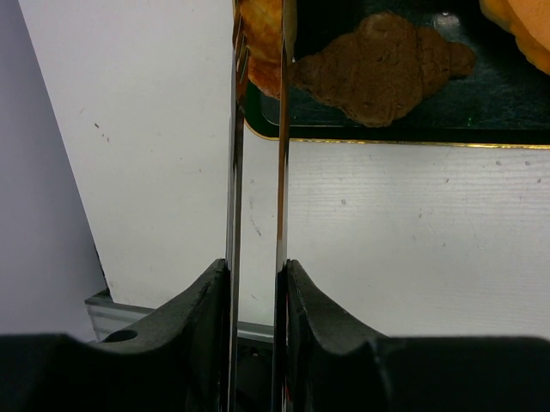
pixel x=364, y=60 depth	212 millimetres
pixel x=250, y=228 camera distance	359 millimetres
estimated 3D distance, the orange roll at x=262, y=35 to pixel x=67, y=196	435 millimetres
depth at the orange roll at x=262, y=35	158 millimetres
distance from camera to pixel x=122, y=125	382 millimetres
farther from camera (pixel x=403, y=142 vs pixel x=67, y=196)	pixel x=67, y=196
